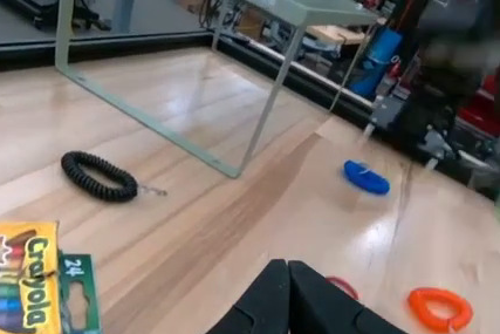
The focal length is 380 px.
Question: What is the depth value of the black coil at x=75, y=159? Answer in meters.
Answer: 0.279

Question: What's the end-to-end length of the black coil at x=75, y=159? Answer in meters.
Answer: 0.061

